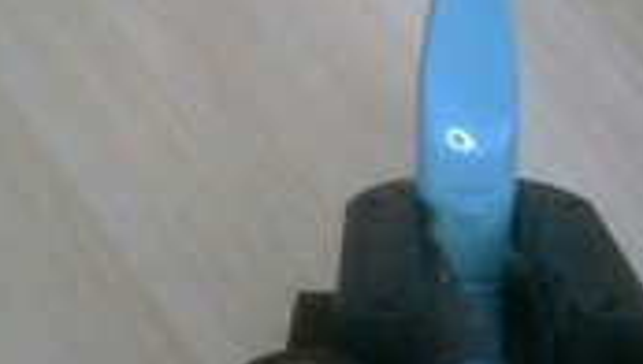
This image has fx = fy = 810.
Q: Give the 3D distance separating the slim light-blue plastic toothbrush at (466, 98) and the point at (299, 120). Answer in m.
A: roughly 0.088 m
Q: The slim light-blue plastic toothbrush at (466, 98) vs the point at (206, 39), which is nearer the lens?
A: That's the slim light-blue plastic toothbrush at (466, 98).
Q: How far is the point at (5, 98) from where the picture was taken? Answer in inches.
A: The point at (5, 98) sits about 7.3 in away.
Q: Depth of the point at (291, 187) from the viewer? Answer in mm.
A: Approximately 176 mm.
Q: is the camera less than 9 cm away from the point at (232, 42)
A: No.
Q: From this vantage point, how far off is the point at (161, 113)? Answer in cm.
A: The camera is 18.2 cm from the point at (161, 113).
